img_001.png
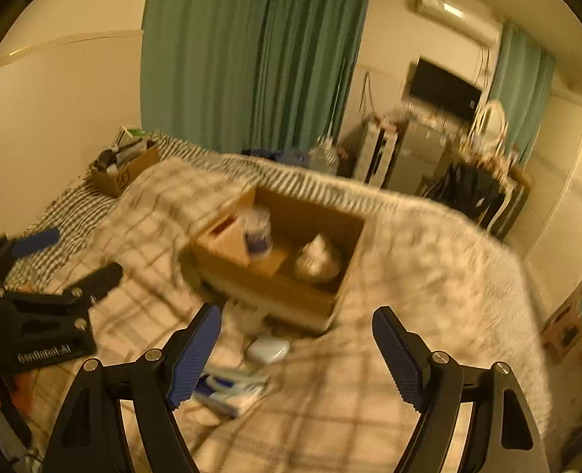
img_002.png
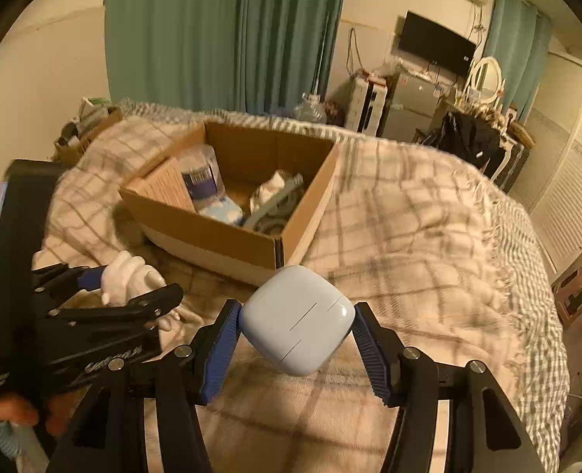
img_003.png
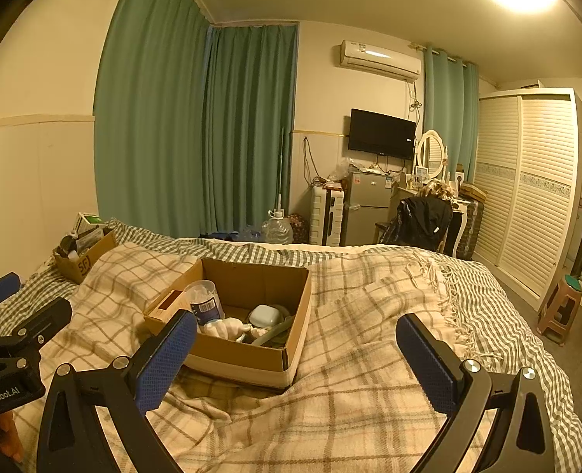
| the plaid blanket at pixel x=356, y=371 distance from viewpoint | 0.268 meters. |
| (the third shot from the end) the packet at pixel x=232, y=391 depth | 0.220 meters. |
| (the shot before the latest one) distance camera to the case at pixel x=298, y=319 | 0.101 meters. |
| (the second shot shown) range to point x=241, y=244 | 0.200 meters. |
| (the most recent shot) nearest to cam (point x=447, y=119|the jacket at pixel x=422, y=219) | The jacket at pixel x=422, y=219. |
